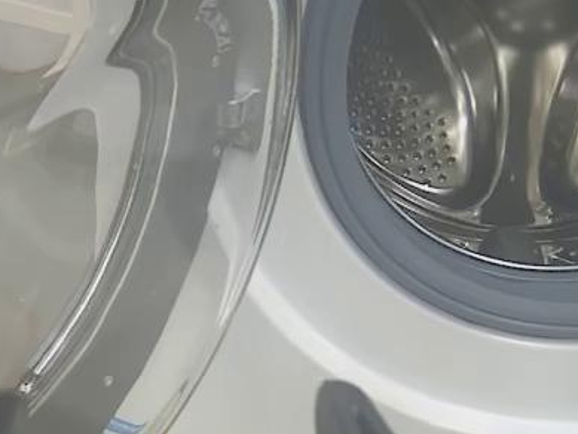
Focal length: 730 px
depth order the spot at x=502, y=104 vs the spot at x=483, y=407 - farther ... The spot at x=502, y=104.
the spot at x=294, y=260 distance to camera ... 502 millimetres.
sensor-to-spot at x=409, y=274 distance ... 494 millimetres.
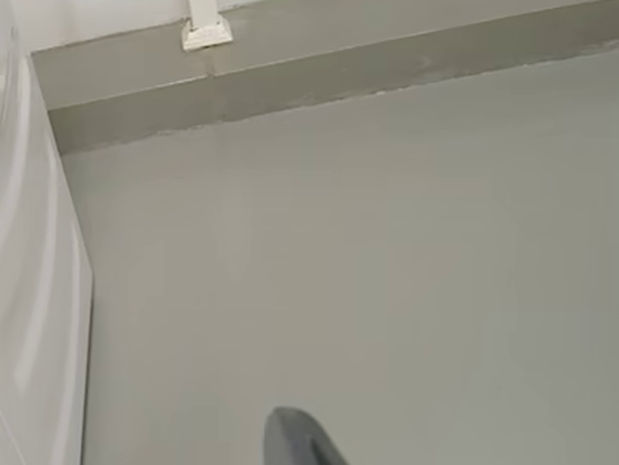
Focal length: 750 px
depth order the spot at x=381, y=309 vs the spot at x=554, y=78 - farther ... The spot at x=554, y=78.
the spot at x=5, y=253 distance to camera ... 464 millimetres.
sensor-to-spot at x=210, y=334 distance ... 720 millimetres.
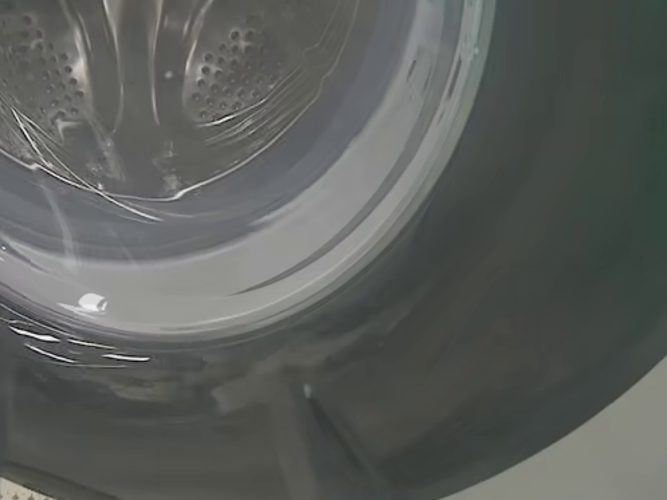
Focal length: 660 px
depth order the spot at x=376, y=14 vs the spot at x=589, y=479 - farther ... The spot at x=589, y=479.
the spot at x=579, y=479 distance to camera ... 908 millimetres.
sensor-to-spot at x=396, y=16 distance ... 375 millimetres.
